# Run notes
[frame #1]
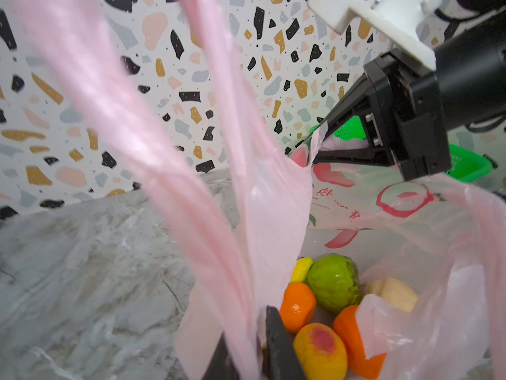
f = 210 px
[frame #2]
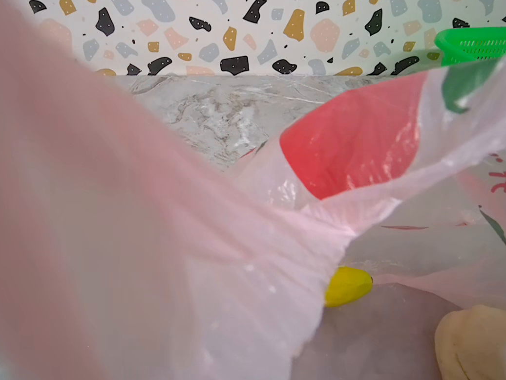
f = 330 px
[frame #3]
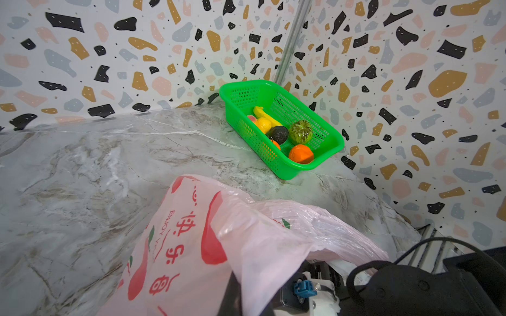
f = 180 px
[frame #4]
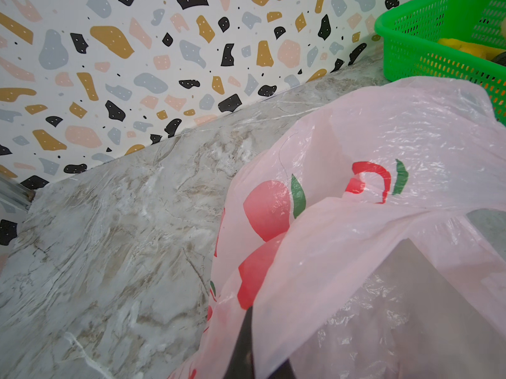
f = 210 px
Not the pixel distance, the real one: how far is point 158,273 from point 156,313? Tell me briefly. The straight-line distance between point 158,273 and point 156,313 is 5.2 centimeters.
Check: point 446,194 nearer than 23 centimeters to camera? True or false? true
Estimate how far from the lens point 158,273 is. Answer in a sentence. Seen from the camera, point 158,273 lies at a depth of 31.1 centimeters.
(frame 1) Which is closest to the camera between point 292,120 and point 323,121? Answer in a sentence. Between point 292,120 and point 323,121, the lens is nearest to point 323,121.
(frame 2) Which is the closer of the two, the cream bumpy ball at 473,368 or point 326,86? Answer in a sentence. From the camera's viewpoint, the closer of the cream bumpy ball at 473,368 and point 326,86 is the cream bumpy ball at 473,368.
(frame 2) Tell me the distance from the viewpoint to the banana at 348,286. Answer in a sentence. The image puts the banana at 348,286 at a depth of 30.8 centimeters.
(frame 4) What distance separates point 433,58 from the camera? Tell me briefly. In camera coordinates, point 433,58 has a depth of 32.9 centimeters.
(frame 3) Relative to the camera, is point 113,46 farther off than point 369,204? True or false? false
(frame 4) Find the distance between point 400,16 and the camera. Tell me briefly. The camera sees point 400,16 at a depth of 42.3 centimeters.
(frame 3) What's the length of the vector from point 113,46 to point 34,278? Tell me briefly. As the crow flies, point 113,46 to point 34,278 is 45.5 centimeters.
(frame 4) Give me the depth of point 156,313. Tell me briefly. Point 156,313 lies at roughly 27.6 centimeters from the camera.
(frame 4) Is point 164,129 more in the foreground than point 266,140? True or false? false
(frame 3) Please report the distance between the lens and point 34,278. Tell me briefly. Point 34,278 is at a depth of 25.1 centimeters.
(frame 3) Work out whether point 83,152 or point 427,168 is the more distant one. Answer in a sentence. Comparing point 427,168 and point 83,152, the more distant object is point 427,168.
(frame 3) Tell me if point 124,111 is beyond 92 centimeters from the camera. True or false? false
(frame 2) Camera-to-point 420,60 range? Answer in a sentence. Seen from the camera, point 420,60 lies at a depth of 72.2 centimeters.
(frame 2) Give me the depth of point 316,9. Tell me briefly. The camera is separated from point 316,9 by 60.9 centimeters.
